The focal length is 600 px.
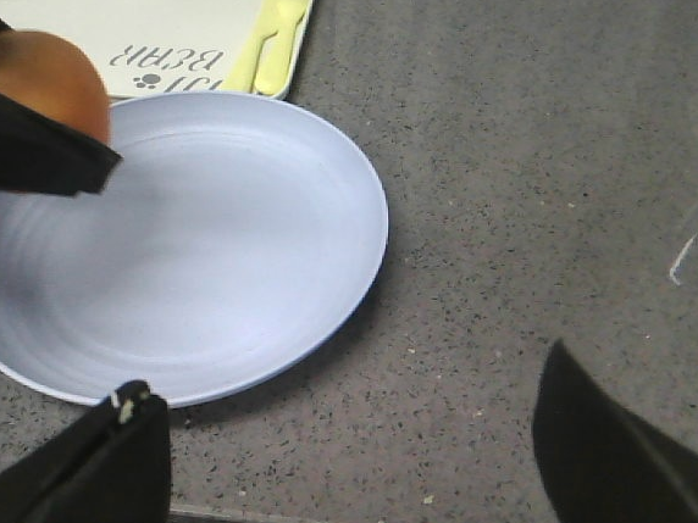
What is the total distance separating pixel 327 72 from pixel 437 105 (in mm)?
91

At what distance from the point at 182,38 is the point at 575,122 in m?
0.316

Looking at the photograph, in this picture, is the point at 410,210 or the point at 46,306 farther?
the point at 410,210

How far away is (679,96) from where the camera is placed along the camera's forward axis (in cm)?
44.8

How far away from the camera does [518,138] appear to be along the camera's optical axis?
16.35 inches

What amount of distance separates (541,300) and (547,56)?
0.809 feet

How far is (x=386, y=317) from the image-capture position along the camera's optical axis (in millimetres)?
319

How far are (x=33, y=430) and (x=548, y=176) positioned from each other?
325 millimetres

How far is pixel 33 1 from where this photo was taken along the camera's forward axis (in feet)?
1.723

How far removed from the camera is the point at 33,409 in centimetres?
28.5

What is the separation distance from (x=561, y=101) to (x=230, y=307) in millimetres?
288

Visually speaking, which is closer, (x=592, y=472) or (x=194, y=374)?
(x=592, y=472)

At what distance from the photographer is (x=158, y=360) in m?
0.298

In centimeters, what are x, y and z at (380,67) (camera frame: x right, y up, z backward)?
(2.4, 15.2, -47.0)

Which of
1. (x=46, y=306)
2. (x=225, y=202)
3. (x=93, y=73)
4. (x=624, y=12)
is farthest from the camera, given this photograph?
(x=624, y=12)

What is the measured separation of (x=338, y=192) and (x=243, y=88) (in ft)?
0.470

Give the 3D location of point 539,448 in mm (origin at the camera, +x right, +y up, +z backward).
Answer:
(36, -35, -114)

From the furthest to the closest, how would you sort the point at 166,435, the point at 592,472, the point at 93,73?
the point at 93,73 > the point at 166,435 > the point at 592,472

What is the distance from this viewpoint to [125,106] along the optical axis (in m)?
0.391

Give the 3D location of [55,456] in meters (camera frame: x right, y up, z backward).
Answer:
(-0.041, -0.027, -0.084)

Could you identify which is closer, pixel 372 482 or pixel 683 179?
pixel 372 482

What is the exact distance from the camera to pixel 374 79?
18.08 inches

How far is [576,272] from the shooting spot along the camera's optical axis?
339 millimetres
